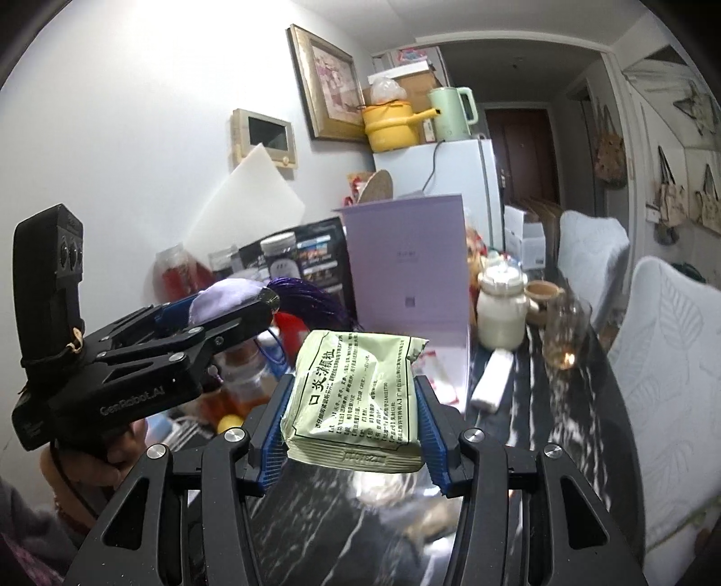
Suppose a cable pulls the pale green packet at (351, 412) and the cup toward the lens at the same speed. Does the pale green packet at (351, 412) arrive first?

yes

If this photo were converted to a disparity image with closer points shown lighter, which would be darker, the pale green packet at (351, 412) or the cup?

the cup

If you sort the cup and the pale green packet at (351, 412) by negative x ascending, which is at index 0, the pale green packet at (351, 412) or the cup?

the cup

From the camera's viewpoint, should the cup be moved right or left to close the sideways gap to the pale green packet at (351, 412)?

left

